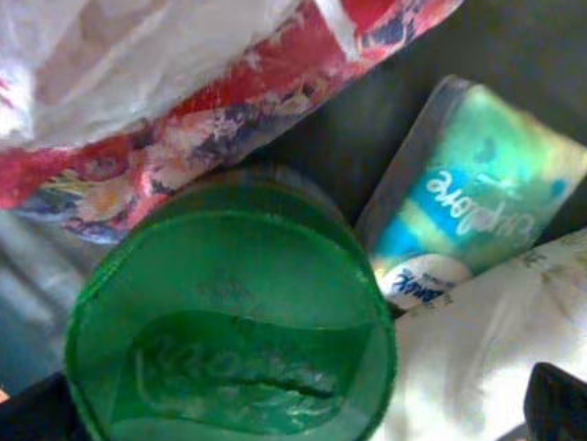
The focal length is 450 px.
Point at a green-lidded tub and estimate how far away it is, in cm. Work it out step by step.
Location: (234, 334)
Opposite edges: (70, 323), (393, 323)
Size in the image = 393 − 70 = 323 px
Physical size ≈ 5.9 cm
Depth = focal length × physical size ÷ size in the image = 450 × 5.9 ÷ 323 = 8.2 cm
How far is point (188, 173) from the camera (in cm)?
11.0
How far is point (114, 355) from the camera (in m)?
0.08
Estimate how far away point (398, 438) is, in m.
0.13
